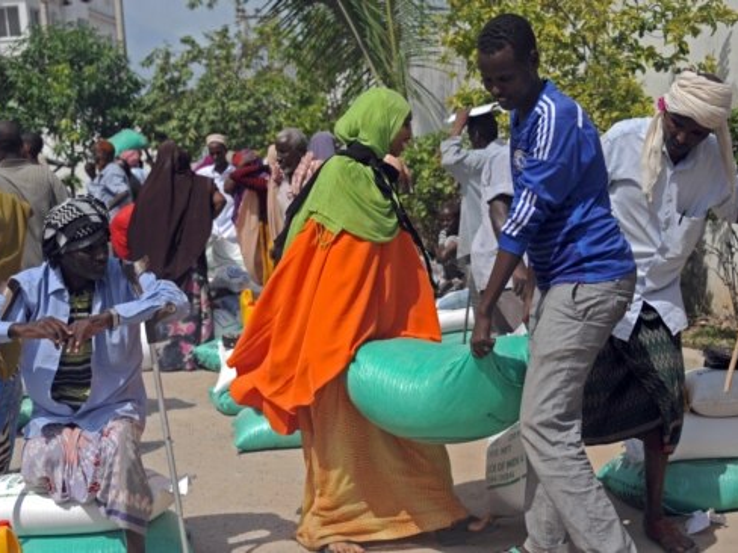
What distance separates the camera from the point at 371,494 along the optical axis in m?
4.96

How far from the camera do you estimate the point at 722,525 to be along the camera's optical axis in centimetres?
510

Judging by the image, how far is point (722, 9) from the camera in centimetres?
893

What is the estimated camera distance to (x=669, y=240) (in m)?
4.71

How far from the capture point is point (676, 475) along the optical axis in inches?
206

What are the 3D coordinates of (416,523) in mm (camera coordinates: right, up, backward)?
(196, -1019, -4990)

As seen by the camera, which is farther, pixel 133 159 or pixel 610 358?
pixel 133 159

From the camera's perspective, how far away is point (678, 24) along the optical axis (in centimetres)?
900

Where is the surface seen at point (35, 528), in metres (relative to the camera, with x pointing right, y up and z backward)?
(-1.28, -0.96, -4.59)

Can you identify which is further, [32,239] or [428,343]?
[32,239]

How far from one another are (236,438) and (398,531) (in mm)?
2158

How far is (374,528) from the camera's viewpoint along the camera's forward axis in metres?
4.95

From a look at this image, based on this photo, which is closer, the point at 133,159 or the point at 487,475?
the point at 487,475

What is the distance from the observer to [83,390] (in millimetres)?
4664

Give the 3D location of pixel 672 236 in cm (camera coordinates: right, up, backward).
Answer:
(117, 15, -471)

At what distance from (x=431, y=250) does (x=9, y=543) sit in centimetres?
766

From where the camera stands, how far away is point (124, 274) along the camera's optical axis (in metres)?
4.81

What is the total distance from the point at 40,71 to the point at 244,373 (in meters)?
17.7

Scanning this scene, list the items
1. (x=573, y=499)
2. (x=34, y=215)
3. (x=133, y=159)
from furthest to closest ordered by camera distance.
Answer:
(x=133, y=159) > (x=34, y=215) > (x=573, y=499)

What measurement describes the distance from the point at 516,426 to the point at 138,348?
5.31ft

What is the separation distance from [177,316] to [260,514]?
4.43 feet

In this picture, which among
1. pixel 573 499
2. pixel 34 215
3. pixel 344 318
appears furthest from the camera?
pixel 34 215

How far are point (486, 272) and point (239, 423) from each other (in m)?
1.77
